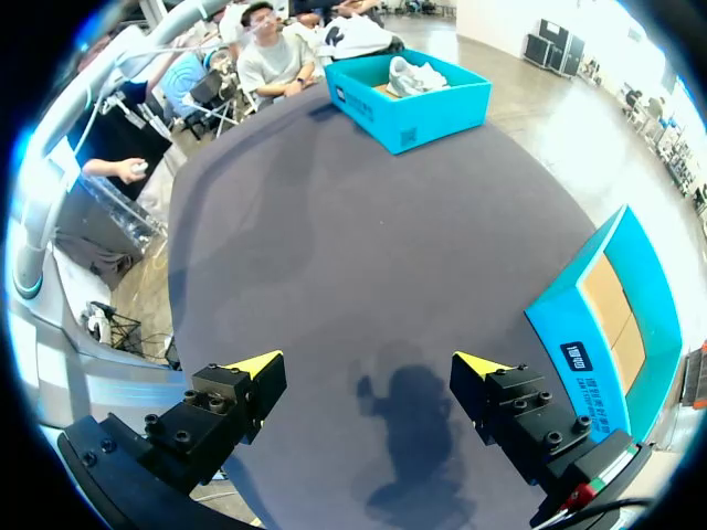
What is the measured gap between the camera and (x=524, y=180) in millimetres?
412

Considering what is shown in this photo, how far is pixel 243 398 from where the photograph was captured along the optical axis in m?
0.064

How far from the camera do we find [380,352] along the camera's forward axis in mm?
332

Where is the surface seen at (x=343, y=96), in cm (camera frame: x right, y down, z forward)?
(-7.1, -47.4, 49.8)

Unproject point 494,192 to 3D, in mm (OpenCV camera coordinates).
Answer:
(256, -162, 408)

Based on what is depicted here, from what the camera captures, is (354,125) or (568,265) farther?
(354,125)

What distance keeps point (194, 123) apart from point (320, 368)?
3.572 meters

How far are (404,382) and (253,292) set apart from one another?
0.306 meters

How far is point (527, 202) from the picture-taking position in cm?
39.1

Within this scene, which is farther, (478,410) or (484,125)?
(484,125)

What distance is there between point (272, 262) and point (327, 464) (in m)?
0.371

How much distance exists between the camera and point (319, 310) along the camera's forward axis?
36.6cm

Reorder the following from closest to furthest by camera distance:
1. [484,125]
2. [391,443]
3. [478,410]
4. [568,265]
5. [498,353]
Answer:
[478,410] → [391,443] → [498,353] → [568,265] → [484,125]

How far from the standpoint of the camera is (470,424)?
272 millimetres

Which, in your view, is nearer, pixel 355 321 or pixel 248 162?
pixel 355 321

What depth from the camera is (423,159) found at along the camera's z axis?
18.00 inches

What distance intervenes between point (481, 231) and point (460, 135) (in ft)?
0.944

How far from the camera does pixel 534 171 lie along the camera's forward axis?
16.53 inches

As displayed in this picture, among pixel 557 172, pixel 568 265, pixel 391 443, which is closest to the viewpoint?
pixel 391 443

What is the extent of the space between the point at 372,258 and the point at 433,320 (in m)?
0.141

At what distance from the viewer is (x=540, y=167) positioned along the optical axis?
1.388 ft

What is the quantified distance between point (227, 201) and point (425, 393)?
60.4 centimetres

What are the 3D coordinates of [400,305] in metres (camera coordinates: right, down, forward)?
(0.048, 0.052, 0.354)
